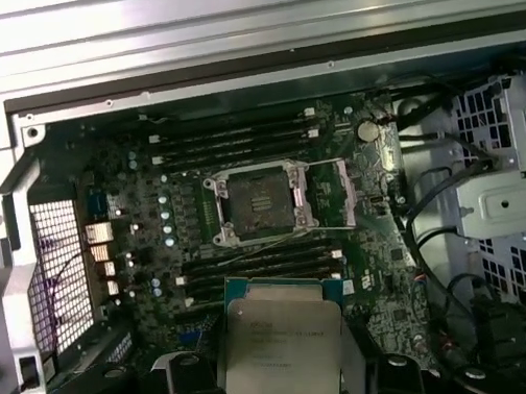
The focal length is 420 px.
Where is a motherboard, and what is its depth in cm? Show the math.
Location: (280, 190)
Edges: (94, 258), (397, 229)
Size in the image = √((397 − 94)² + (258 − 229)²) = 304 px
Actual size ≈ 28.6 cm
Distance from the camera = focal length × actual size ÷ size in the image = 420 × 28.6 ÷ 304 = 39.5 cm
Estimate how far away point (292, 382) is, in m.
0.15
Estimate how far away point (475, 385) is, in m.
0.10
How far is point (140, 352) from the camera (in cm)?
39.6
